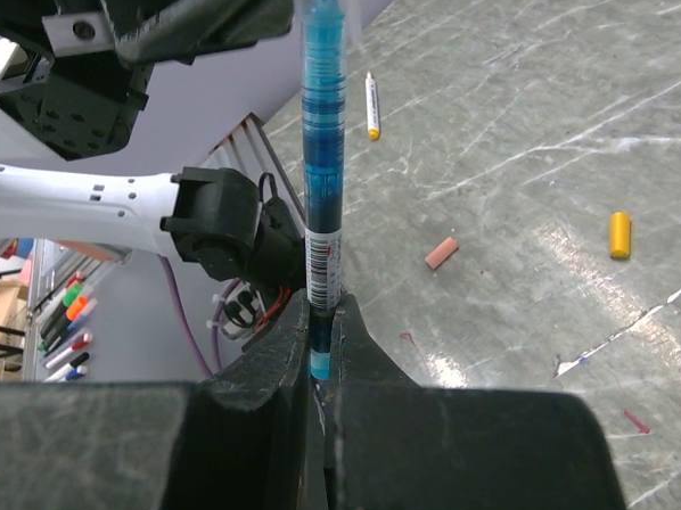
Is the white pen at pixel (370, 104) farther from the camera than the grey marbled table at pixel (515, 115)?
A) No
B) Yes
B
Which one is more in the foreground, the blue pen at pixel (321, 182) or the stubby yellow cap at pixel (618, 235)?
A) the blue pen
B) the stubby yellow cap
A
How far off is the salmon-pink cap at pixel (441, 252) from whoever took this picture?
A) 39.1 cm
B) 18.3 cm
A
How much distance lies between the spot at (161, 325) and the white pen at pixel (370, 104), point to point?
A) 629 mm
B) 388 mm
B
